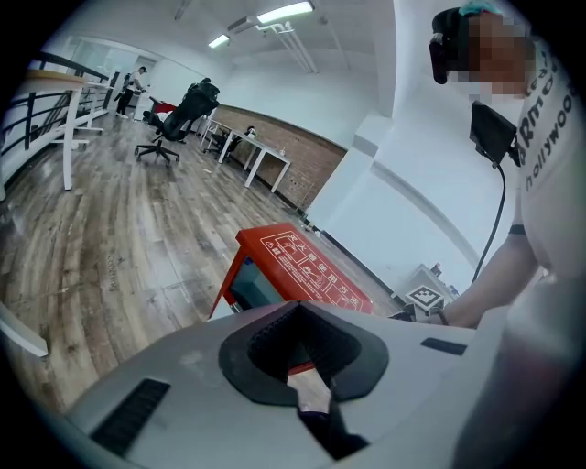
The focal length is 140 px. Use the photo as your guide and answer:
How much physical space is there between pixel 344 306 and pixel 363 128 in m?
2.320

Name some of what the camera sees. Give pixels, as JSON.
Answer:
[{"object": "fire extinguisher box", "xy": [251, 284]}]

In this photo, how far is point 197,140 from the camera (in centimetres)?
324.7

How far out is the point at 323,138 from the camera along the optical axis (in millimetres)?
2143

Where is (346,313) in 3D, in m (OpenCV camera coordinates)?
(0.032, 0.051, 0.080)

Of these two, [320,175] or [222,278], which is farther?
[320,175]

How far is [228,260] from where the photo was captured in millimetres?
863

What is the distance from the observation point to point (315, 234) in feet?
7.226

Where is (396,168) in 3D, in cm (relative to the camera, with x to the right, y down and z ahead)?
(145.0, -97.5, 165.5)

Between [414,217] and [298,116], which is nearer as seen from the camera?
[414,217]

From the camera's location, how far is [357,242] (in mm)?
2176

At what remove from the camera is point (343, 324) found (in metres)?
0.070

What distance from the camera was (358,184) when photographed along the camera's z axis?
1.974 metres

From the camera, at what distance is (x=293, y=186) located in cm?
261.2

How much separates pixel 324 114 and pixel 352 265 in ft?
8.771

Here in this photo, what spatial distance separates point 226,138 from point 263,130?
0.881 meters

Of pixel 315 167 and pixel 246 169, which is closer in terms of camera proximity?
pixel 315 167

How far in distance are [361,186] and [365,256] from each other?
3.709 ft
